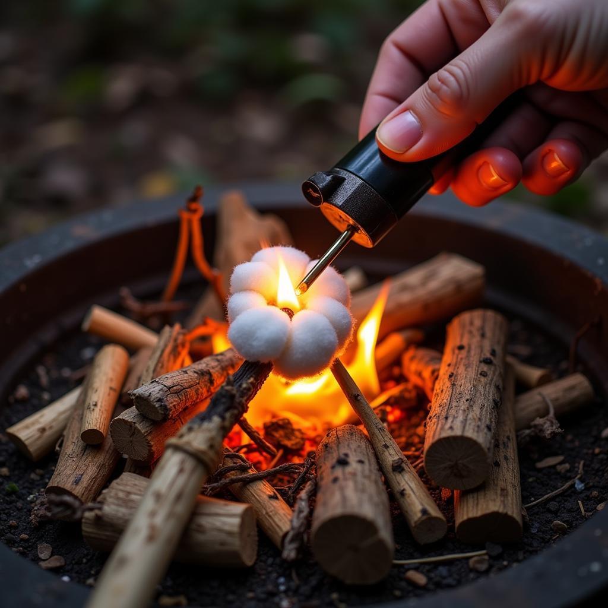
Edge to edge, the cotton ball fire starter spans 5.1 centimeters.
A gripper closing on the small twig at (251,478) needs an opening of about 0.3 centimeters.
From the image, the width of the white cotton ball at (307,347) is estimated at 2.7 centimeters.
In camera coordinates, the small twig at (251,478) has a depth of 42.5 centimeters.
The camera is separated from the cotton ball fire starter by 41.4 centimeters.
